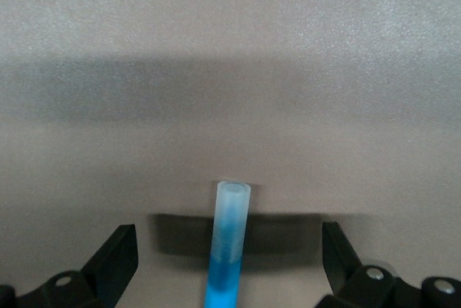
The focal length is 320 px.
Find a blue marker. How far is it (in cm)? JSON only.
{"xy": [233, 194], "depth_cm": 14.4}
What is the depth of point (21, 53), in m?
0.143
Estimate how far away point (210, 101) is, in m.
0.143
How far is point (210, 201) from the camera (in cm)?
15.2
